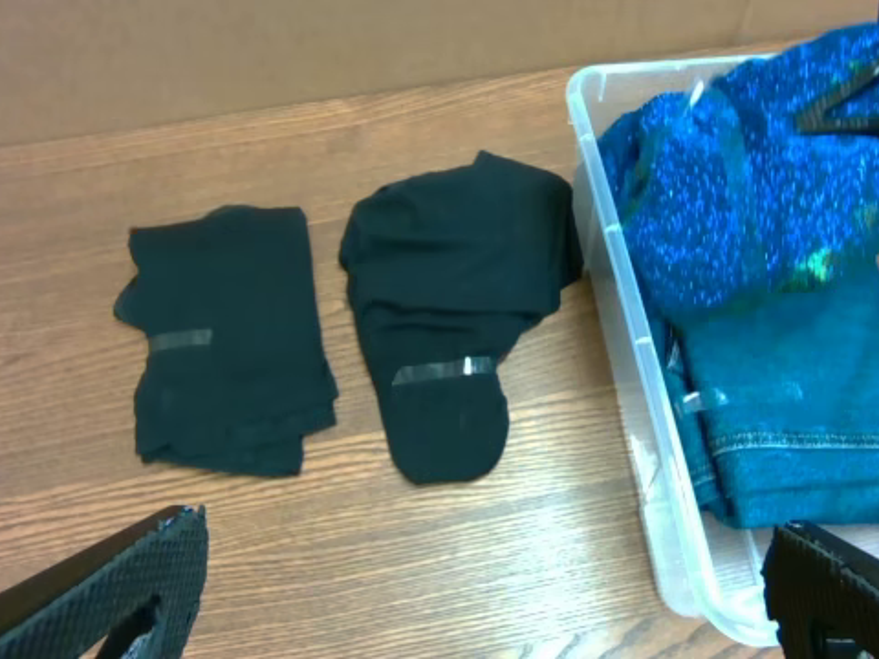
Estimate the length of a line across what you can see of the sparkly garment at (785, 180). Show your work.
Real span ~ 14.6 cm
Edge pixels: (744, 63), (822, 282)
Apparent span = sqrt((822 - 744)**2 + (282 - 63)**2) = 232 px
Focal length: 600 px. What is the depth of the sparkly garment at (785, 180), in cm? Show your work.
Depth = focal length * real span / apparent span = 600 * 14.6 / 232 = 37.8 cm
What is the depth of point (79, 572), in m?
0.068
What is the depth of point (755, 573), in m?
0.393
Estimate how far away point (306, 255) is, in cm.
50.3
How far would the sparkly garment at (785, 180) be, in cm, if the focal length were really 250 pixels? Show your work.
Depth = focal length * real span / apparent span = 250 * 14.6 / 232 = 15.7 cm
